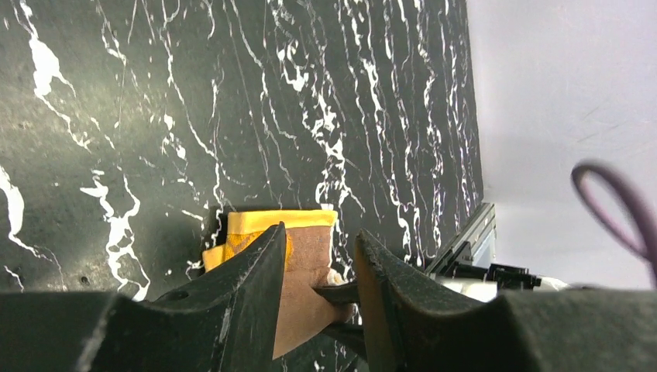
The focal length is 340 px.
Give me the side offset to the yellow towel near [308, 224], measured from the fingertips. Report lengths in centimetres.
1.1 centimetres left.
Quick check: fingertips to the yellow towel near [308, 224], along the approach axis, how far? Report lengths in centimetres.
Still 8.7 centimetres.
